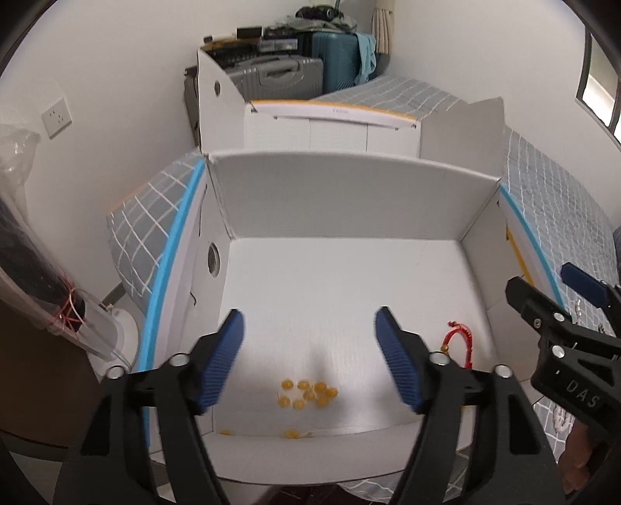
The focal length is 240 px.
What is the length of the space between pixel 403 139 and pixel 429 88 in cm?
79.3

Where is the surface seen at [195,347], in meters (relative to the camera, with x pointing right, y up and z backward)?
(-0.044, -0.035, -0.079)

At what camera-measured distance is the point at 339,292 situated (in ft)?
0.836

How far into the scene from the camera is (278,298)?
24.7 centimetres

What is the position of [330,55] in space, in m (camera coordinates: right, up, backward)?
(0.077, 0.748, -0.661)

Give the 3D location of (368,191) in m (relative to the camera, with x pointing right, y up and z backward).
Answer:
(0.060, 0.065, -0.235)

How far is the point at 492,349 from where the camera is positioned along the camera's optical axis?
21.5cm

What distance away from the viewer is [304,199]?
0.786 ft

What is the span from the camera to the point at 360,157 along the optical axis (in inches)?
7.89

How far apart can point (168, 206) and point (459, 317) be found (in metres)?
0.424

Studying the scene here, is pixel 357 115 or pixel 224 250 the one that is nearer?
pixel 224 250

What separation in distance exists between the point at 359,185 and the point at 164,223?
0.864 feet

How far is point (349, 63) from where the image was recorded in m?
0.730

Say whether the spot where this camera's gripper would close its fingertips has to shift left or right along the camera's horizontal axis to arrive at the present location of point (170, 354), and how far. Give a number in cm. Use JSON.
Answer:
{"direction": "left", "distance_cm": 8.5}

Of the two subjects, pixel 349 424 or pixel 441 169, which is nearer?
pixel 349 424

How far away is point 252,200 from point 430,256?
0.233m

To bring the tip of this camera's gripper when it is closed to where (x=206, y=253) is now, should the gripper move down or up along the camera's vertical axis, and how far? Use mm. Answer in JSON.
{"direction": "up", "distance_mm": 37}

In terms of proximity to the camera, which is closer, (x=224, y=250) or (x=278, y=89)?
(x=224, y=250)

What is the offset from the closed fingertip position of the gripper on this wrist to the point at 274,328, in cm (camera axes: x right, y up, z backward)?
(-3.4, -3.8, -9.7)

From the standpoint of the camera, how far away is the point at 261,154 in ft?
0.635

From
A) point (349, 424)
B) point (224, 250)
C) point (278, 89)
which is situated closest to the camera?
point (349, 424)

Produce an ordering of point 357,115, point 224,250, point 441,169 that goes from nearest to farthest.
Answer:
point 441,169 < point 224,250 < point 357,115

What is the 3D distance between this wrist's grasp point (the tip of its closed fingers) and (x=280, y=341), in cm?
10.6

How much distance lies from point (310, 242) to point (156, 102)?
0.743 m

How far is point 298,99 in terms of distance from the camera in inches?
27.31

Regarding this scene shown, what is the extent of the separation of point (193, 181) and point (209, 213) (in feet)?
0.145

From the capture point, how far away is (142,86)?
0.462m
